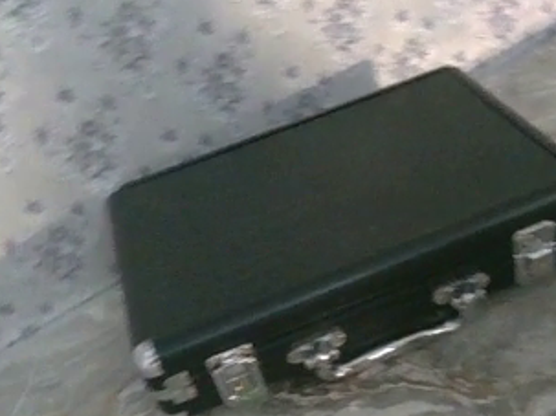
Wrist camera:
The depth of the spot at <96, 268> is 587 millimeters.
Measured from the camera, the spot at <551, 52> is 691 millimeters away.
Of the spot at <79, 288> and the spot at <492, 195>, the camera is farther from the spot at <79, 288>.
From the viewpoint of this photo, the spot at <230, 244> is 465 millimeters away.
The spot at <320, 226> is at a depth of 456 millimeters.
